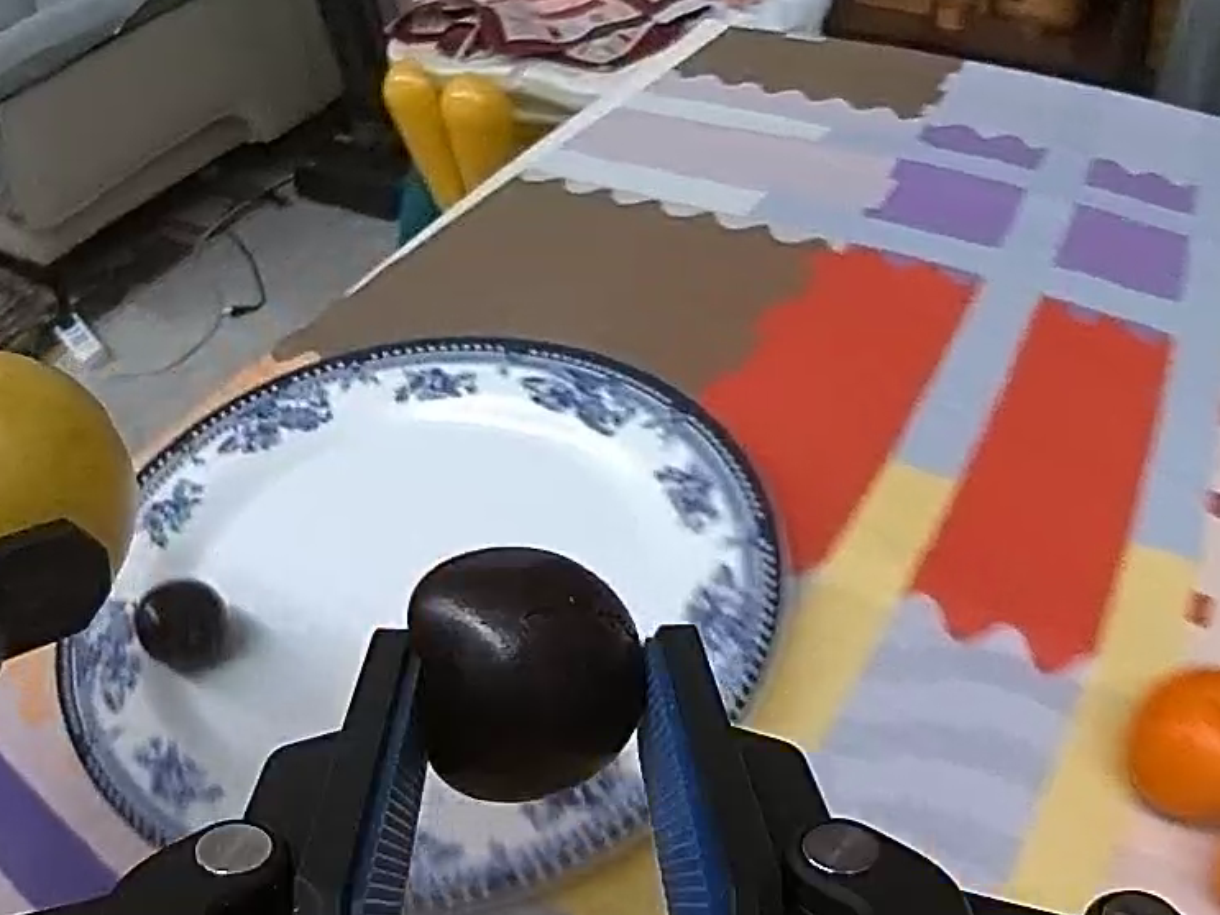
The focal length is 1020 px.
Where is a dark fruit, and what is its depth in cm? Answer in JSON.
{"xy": [531, 659], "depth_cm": 10.6}
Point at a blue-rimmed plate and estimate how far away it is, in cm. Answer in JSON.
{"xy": [312, 503], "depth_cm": 33.3}
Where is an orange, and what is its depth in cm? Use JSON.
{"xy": [1196, 733], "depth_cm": 19.4}
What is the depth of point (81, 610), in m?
0.142
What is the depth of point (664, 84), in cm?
58.7
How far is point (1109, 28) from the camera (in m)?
1.103
